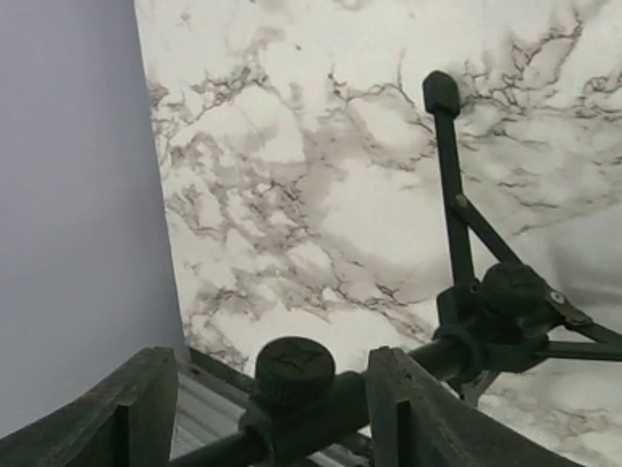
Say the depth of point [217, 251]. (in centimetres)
Looks like 50.7 centimetres.
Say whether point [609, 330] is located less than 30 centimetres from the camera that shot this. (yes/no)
Yes
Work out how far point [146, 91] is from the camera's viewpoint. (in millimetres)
Close to 592 millimetres.
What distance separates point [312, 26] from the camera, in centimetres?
It's roughly 36.4 centimetres from the lens.
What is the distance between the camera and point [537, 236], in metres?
Roughly 0.273 metres from the viewpoint.
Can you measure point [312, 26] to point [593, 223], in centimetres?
It's about 19.3 centimetres.
